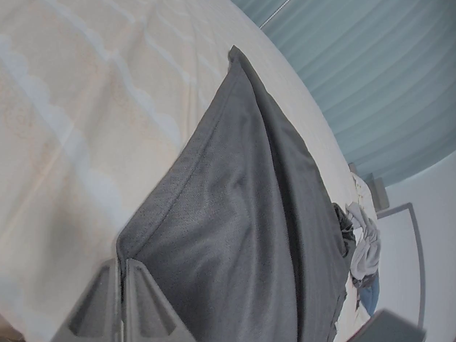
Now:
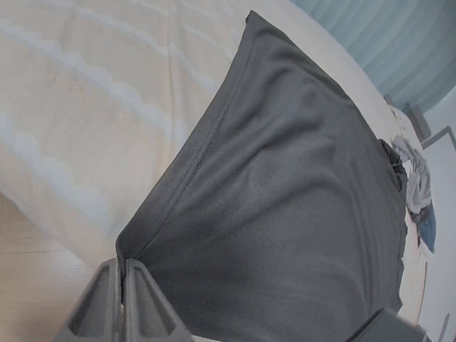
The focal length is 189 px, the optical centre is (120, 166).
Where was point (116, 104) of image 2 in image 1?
[16, 98]
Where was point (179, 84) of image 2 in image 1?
[103, 93]
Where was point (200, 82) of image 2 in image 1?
[131, 97]
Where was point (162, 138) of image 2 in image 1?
[50, 148]
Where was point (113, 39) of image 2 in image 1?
[55, 30]
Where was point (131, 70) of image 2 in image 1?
[54, 65]
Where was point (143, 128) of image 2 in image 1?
[33, 131]
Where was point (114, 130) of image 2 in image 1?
out of view
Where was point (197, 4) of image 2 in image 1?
[175, 23]
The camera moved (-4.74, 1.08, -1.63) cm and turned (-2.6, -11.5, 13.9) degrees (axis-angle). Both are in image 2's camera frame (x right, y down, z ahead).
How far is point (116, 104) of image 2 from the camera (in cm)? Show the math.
Match in image 1: (16, 98)
Lens distortion: too large to triangulate
Depth by eye ≈ 12.8 cm
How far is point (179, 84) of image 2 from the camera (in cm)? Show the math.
Match in image 1: (103, 93)
Lens distortion: too large to triangulate
Depth by eye ≈ 14.3 cm
